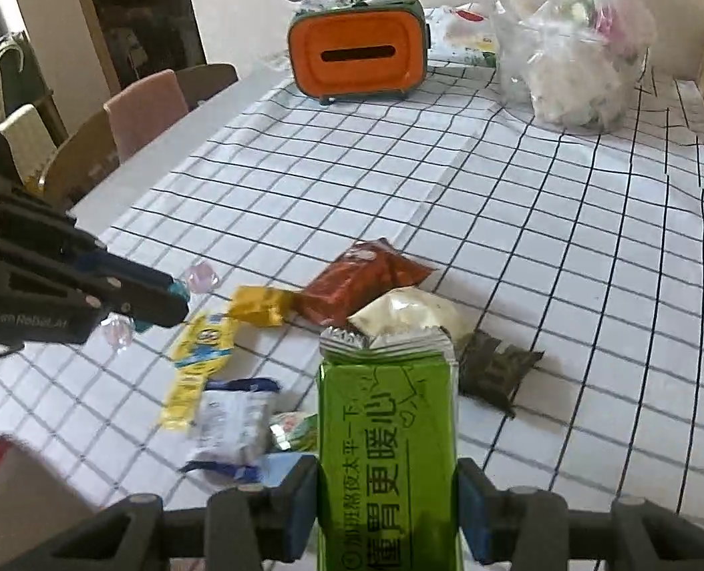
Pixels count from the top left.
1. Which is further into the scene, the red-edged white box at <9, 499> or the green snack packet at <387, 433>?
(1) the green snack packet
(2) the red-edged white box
(2)
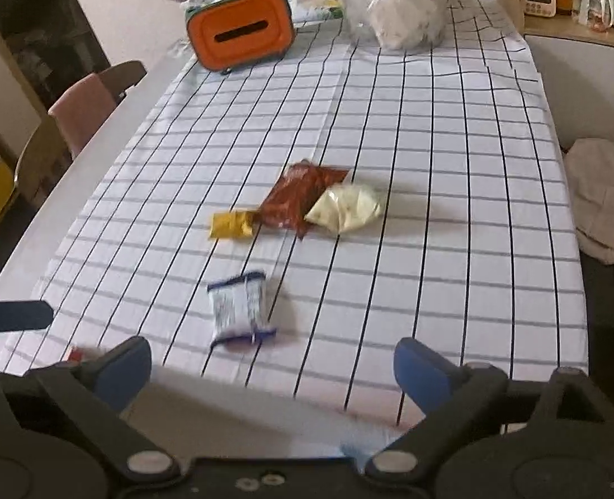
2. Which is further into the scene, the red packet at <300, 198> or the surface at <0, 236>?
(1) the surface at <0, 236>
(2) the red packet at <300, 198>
(1)
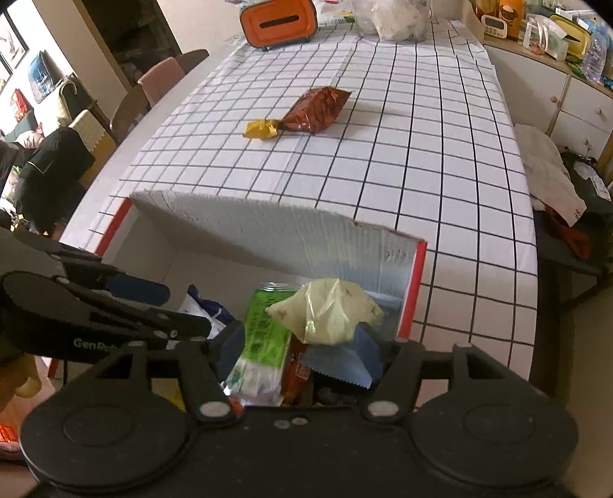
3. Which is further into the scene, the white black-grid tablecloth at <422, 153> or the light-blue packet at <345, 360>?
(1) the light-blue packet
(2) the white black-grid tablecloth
(2)
